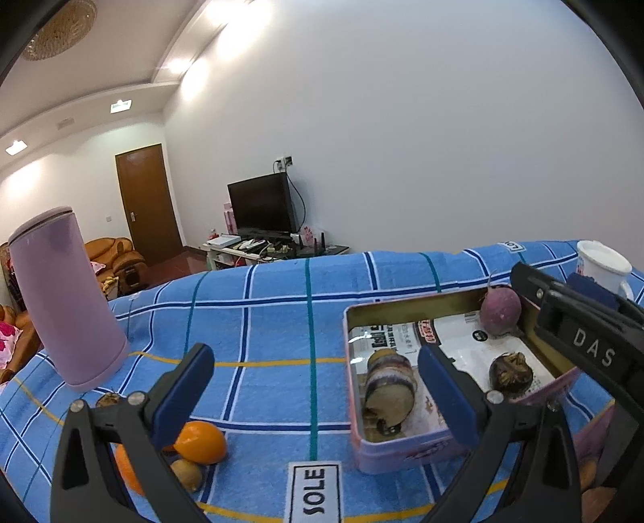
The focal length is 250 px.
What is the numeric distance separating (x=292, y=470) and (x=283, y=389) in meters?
0.084

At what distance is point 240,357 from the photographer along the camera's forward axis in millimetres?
254

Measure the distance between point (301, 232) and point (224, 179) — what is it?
1263 mm

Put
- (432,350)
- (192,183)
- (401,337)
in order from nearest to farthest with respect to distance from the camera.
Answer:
1. (432,350)
2. (401,337)
3. (192,183)

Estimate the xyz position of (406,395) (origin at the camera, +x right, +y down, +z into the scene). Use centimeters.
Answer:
(6.4, 8.4, 15.0)

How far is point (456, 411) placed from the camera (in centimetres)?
6.8

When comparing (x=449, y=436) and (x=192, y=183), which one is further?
(x=192, y=183)

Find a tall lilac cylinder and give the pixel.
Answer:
(65, 297)

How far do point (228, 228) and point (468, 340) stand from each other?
2.490 metres

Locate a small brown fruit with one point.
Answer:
(187, 474)

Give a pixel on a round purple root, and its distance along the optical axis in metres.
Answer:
[501,309], 0.192 metres

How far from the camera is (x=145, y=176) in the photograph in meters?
3.215

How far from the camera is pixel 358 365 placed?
220 mm

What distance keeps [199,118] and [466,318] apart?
324.2 cm

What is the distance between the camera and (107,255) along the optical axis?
2556 millimetres

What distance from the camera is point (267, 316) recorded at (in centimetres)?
28.4

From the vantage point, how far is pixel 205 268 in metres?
3.050

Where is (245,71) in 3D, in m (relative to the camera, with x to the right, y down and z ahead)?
(-0.614, -1.811, 1.557)

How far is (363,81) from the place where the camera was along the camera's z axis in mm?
1060

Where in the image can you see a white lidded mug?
(603, 265)

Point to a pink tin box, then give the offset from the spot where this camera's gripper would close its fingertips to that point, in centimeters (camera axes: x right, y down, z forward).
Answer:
(402, 451), offset (4.9, 6.4, -2.5)

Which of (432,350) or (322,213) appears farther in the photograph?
(322,213)

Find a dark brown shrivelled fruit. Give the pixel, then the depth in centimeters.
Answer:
(511, 374), 13.6 centimeters
